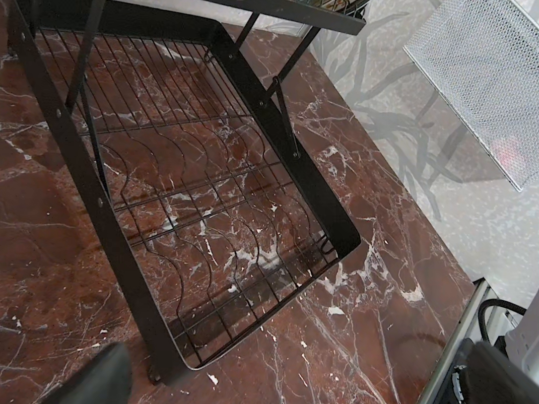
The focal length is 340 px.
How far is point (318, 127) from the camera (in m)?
0.708
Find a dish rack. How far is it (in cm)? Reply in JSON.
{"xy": [222, 223], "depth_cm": 43.0}
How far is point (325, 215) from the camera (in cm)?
49.8
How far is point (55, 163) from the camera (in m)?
0.348
